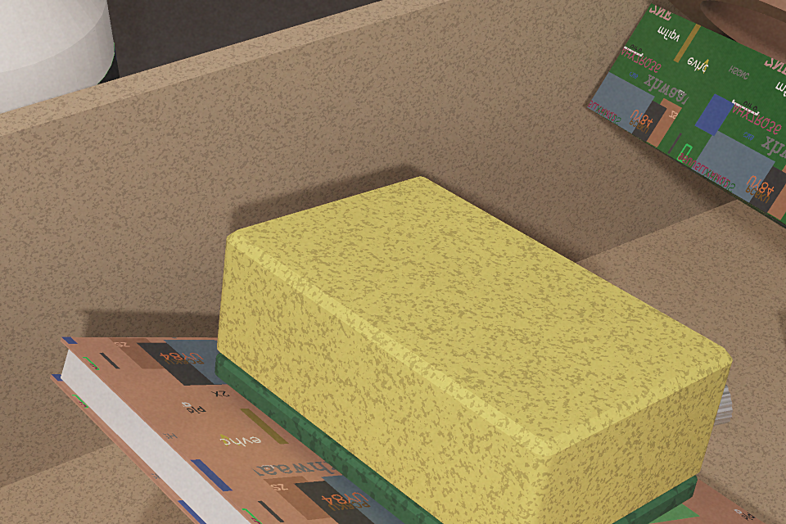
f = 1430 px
range to the sponge at [464, 364] ... 11.3 in
range to point [26, 410] ... 15.7 in
range to point [181, 35] ... 23.4 in
range to point [580, 422] ... 10.8 in
range to point [446, 355] ... 11.4 in
